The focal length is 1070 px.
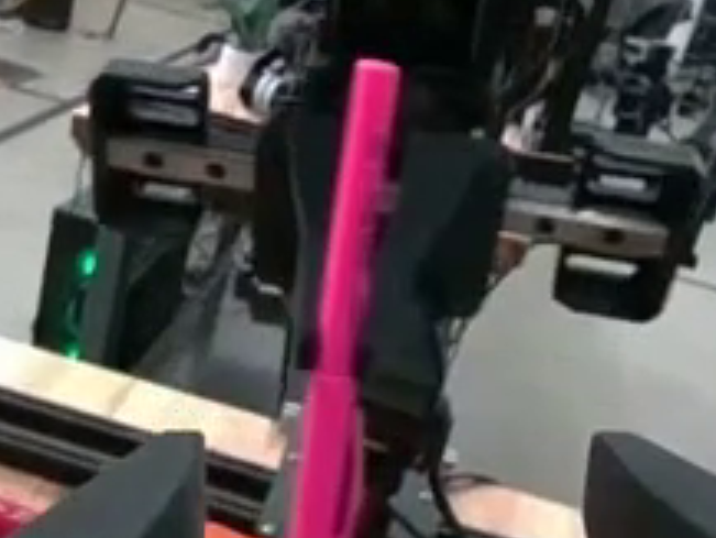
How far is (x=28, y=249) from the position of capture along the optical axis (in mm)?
3374

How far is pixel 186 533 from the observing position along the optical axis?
9.1 cm

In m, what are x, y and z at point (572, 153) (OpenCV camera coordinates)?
(0.066, -0.035, 0.334)

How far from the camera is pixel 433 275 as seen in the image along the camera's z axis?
312mm

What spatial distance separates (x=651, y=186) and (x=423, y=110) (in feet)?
0.24

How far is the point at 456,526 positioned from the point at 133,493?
0.72m

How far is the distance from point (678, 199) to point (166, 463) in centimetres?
26.1

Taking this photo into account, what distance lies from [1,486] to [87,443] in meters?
0.08

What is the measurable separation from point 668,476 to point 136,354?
235.8 cm

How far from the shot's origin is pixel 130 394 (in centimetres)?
89.7

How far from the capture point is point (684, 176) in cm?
32.7

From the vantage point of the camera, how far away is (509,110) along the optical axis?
0.34 meters

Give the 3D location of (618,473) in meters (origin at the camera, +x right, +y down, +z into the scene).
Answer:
(0.023, 0.018, 0.097)

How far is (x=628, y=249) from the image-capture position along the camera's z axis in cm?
32.5

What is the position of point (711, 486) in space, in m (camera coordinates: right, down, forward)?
(0.030, 0.019, 0.091)

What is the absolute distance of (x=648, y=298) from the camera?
1.059ft

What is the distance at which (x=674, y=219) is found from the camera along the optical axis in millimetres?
326
